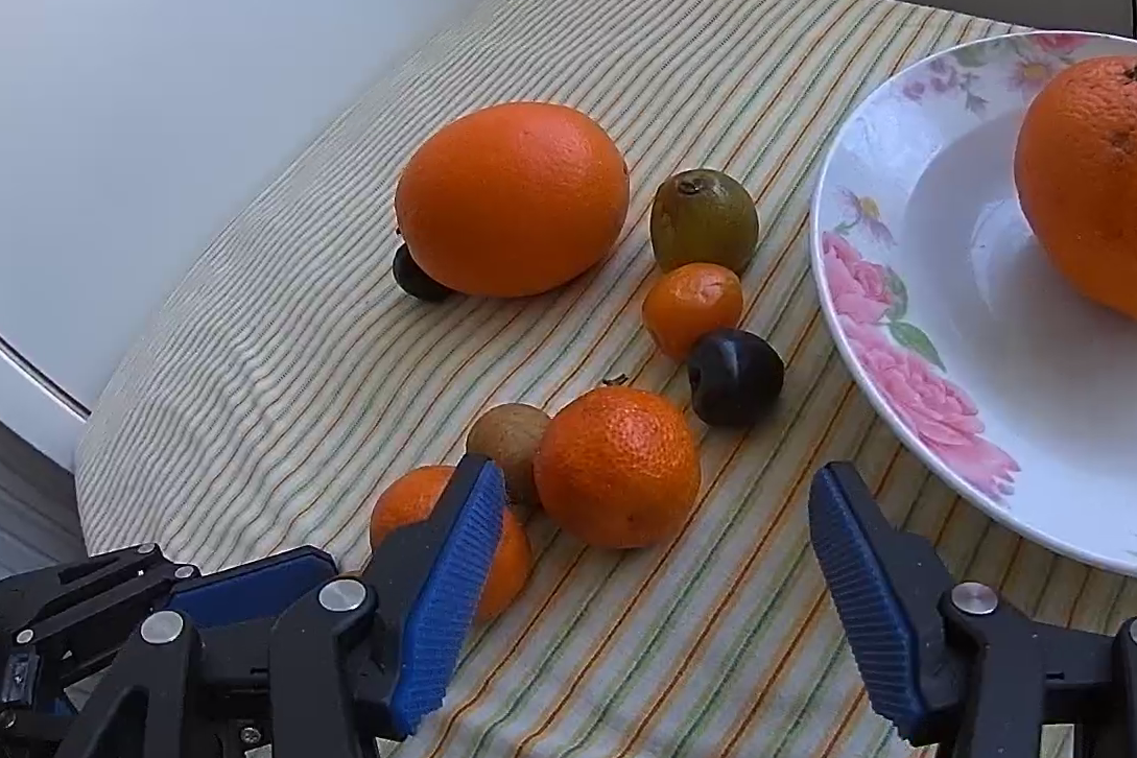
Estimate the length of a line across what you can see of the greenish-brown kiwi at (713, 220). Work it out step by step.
Physical span: about 3.2 cm
Endpoints: (650, 219), (758, 222)
Span in the image = sqrt((758 - 650)^2 + (222 - 219)^2) = 108 px
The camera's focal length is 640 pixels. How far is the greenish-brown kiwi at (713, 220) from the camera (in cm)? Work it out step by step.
Depth = focal length * physical span / span in the image = 640 * 3.2 / 108 = 19.0 cm
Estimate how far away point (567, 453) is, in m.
0.135
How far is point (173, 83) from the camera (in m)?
0.290
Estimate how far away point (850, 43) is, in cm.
25.3
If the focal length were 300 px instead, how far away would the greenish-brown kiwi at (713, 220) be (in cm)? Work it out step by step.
Depth = focal length * physical span / span in the image = 300 * 3.2 / 108 = 8.9 cm
